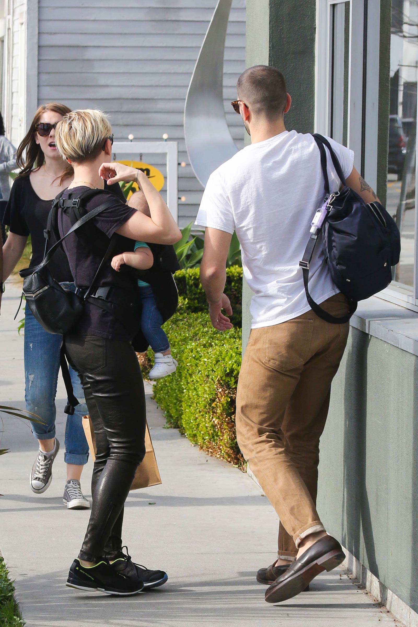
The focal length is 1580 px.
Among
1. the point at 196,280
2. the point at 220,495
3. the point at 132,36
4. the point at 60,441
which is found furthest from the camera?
the point at 132,36

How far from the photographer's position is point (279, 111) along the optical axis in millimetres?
5941

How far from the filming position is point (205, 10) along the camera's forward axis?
2384 cm

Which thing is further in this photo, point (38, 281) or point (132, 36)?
point (132, 36)

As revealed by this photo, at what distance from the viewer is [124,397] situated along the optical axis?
5.95m

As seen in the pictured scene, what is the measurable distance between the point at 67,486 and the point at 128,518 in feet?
1.73

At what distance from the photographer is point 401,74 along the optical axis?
7.04 meters

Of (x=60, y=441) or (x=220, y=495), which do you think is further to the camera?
(x=60, y=441)

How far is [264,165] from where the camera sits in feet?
19.0

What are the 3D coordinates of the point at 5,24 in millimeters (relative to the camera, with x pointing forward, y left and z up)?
(29953, 3871, 5486)

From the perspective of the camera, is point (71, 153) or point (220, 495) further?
point (220, 495)

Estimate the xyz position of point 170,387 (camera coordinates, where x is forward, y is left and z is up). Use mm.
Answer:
(11914, 289, -562)

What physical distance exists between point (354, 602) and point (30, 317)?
258 cm

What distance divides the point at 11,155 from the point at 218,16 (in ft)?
13.3

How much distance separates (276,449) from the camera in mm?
5867

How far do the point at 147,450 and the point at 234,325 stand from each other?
9256mm

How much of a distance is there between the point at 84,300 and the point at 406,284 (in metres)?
1.55

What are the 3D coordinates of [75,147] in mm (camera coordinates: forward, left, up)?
(5945, 504, 625)

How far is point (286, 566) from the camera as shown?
651 centimetres

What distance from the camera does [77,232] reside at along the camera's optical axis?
5.84 m

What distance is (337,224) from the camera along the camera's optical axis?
5613mm

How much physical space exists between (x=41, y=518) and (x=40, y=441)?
1.65 feet

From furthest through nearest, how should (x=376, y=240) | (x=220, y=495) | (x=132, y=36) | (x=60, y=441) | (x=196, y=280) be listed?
(x=132, y=36), (x=196, y=280), (x=60, y=441), (x=220, y=495), (x=376, y=240)
